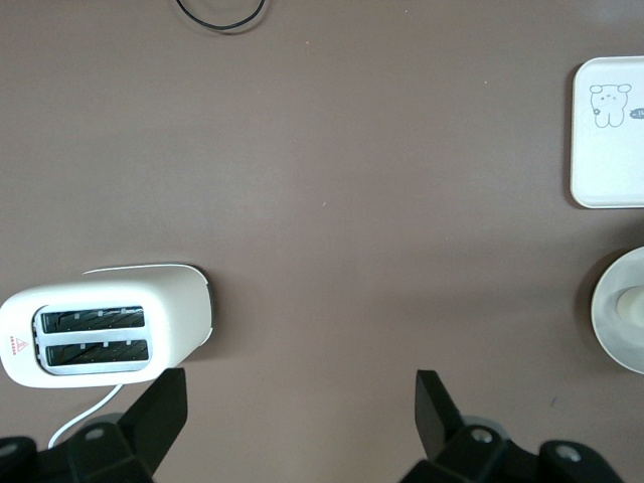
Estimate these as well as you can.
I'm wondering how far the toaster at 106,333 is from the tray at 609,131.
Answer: Just about 30.0 inches.
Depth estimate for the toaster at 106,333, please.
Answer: I'd say 19.0 inches.
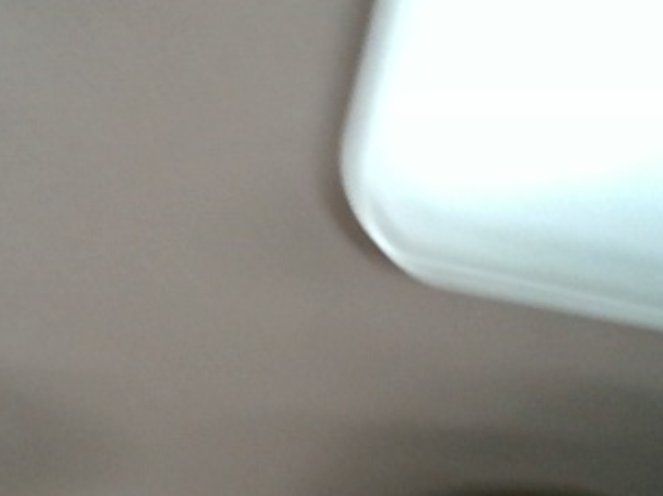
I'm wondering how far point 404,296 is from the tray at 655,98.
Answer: Just about 3.9 inches.
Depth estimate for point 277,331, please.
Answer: I'd say 10.6 inches.
